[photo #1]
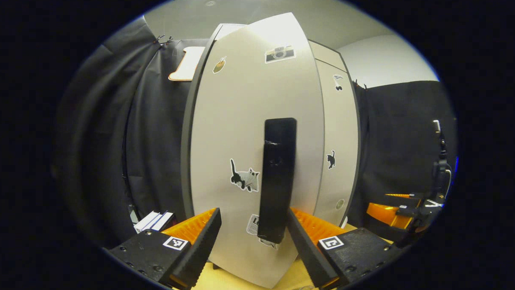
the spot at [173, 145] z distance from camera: 21.9 inches
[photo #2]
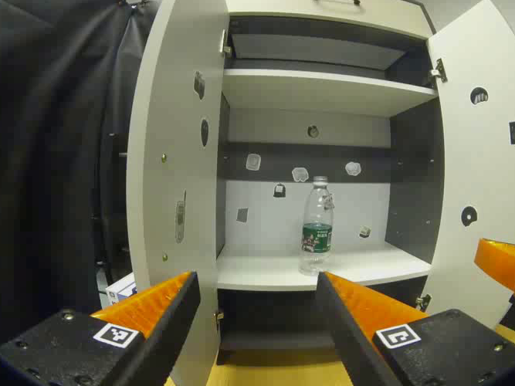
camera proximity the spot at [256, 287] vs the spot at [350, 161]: the spot at [256, 287]
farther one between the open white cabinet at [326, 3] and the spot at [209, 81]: the open white cabinet at [326, 3]
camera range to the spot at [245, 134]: 25.8 inches
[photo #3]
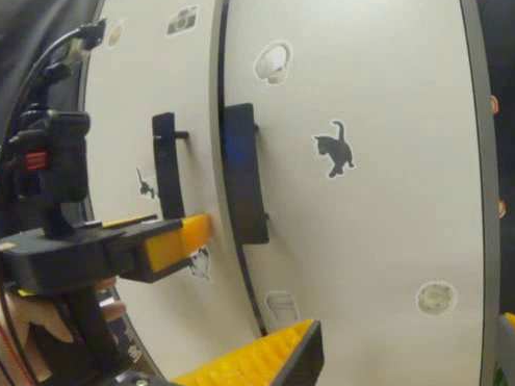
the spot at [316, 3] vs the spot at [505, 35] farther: the spot at [505, 35]
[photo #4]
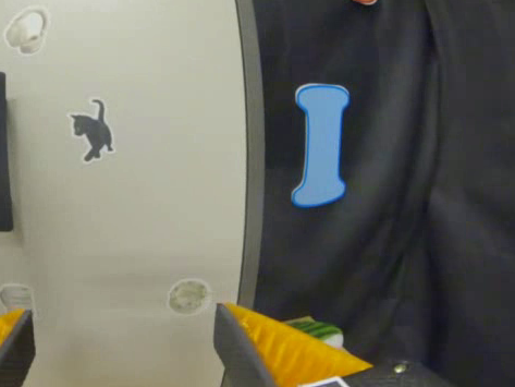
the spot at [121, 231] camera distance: 11.2 inches
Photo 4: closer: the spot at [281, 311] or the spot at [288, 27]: the spot at [288, 27]
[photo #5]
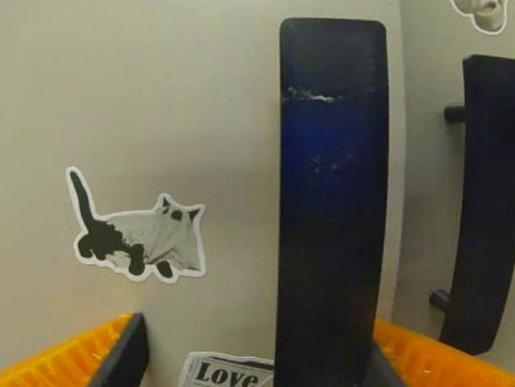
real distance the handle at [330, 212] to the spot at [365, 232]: 0.5 inches
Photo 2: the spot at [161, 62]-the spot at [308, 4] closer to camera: the spot at [161, 62]
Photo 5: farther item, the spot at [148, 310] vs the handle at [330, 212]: the spot at [148, 310]
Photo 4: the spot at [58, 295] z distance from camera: 10.9 inches
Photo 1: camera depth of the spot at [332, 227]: 3.2 inches
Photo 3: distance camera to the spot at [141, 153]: 14.4 inches
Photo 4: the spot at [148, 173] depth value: 11.2 inches
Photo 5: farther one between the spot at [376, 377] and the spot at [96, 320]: the spot at [96, 320]
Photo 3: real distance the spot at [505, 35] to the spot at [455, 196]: 22.3 inches
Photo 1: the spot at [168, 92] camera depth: 20.8 inches
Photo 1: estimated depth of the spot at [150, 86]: 18.9 inches
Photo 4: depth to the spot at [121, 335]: 12.2 inches
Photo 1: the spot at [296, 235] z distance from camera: 3.7 inches
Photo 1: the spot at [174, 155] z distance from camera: 22.0 inches
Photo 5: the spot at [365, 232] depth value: 4.3 inches
